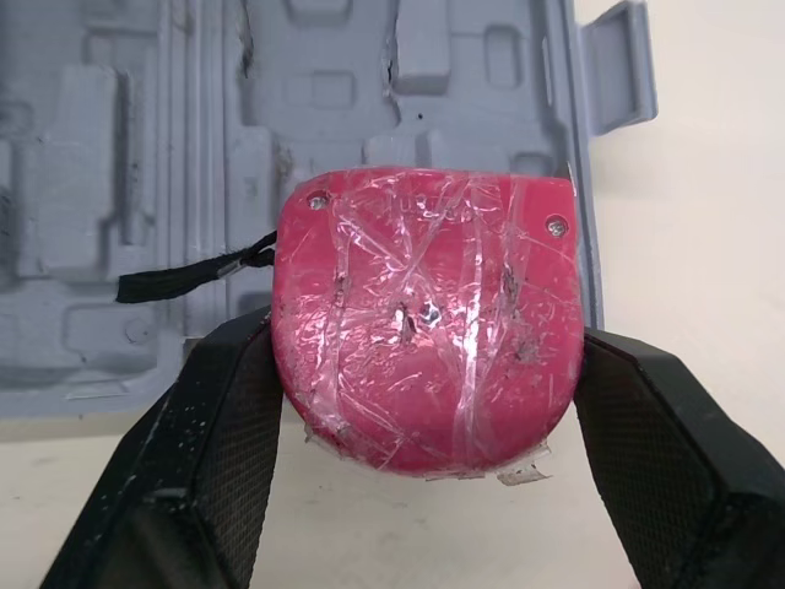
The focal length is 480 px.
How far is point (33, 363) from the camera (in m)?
0.13
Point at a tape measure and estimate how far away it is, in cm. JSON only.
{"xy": [423, 333], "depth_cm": 8.3}
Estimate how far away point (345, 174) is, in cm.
9.2
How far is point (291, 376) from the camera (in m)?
0.08
